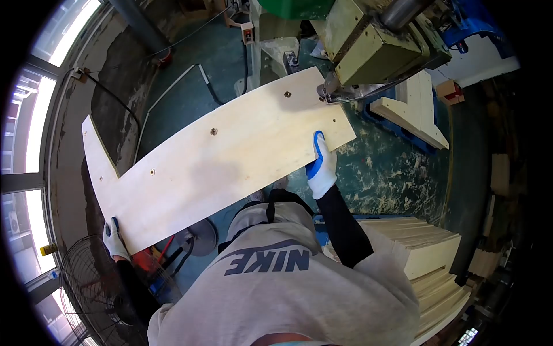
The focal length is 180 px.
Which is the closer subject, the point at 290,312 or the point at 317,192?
the point at 290,312

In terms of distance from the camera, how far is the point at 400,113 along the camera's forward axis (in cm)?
114.3

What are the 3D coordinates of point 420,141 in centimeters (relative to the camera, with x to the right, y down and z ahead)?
(159.6, -37.6, 138.9)

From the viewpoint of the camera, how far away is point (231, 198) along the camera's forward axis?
396 millimetres

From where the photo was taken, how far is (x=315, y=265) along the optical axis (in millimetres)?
271

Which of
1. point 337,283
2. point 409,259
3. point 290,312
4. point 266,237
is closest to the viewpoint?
point 290,312

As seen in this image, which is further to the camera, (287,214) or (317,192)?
(287,214)

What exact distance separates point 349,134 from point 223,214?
48.01 inches

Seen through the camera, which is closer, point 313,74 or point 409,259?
point 313,74

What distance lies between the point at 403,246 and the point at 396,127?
119.0 centimetres

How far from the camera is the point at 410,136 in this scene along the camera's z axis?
1398mm

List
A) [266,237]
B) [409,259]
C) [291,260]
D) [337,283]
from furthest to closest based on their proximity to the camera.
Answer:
[409,259] → [266,237] → [291,260] → [337,283]

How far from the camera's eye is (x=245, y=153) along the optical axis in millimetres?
395

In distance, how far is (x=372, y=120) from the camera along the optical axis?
141.3 centimetres

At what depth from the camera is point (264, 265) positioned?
27.2 cm

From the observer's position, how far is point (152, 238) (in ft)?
1.258

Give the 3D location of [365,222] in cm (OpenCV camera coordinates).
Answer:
(71.0, 36.1, 118.7)

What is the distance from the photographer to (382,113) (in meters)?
1.263

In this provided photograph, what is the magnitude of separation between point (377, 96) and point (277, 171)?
1.454 m

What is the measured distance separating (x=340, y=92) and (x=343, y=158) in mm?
1167

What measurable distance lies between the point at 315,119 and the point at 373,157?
135.5 centimetres

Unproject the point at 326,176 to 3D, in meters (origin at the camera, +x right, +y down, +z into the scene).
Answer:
(0.120, 0.002, 0.387)

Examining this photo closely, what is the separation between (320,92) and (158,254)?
184.5 centimetres
